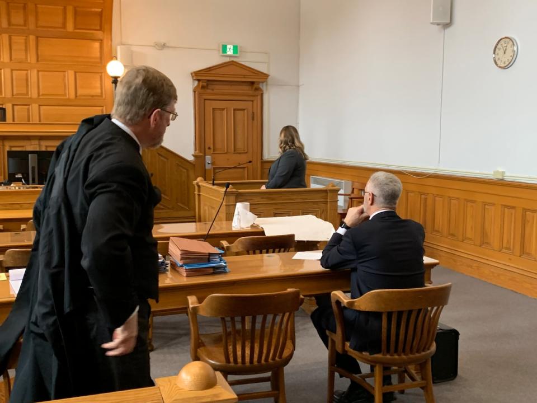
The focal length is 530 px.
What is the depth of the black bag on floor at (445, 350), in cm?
318.6
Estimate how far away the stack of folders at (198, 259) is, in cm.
277.7
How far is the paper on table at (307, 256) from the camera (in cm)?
328.7
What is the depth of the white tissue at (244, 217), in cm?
427.3
